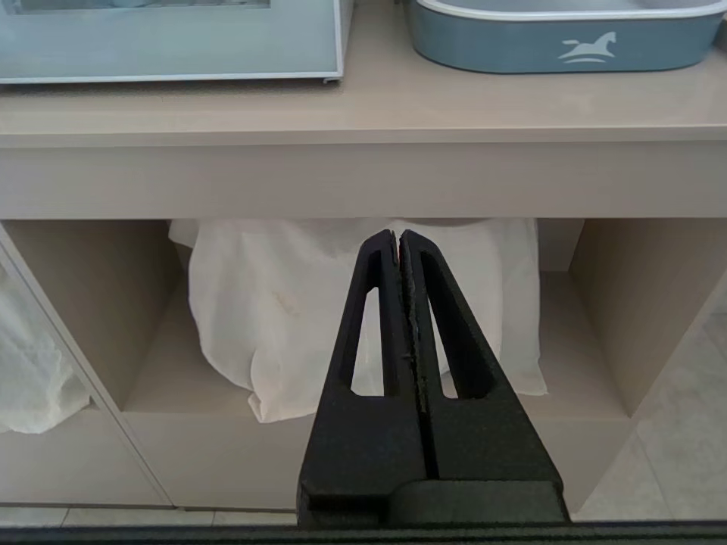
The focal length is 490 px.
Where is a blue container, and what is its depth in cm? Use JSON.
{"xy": [501, 36], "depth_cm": 50.2}
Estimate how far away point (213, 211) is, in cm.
51.4
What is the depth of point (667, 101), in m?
0.466
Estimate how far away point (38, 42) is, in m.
0.478
